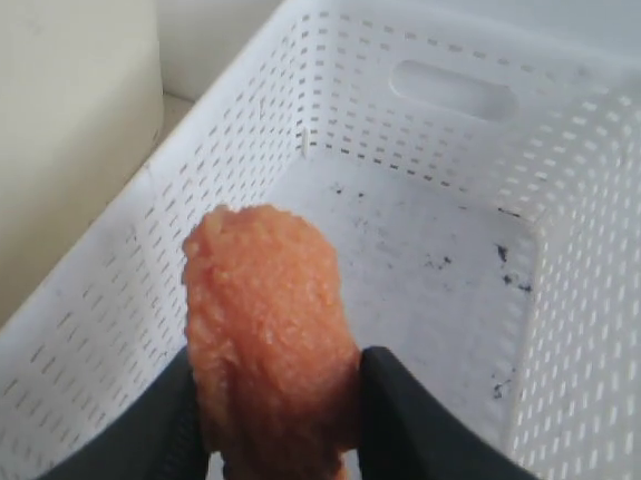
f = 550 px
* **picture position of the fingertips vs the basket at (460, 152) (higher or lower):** lower
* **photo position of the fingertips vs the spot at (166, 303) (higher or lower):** lower
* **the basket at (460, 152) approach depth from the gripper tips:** 148 millimeters
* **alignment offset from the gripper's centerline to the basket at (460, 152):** 82 millimeters to the right, 20 millimeters up
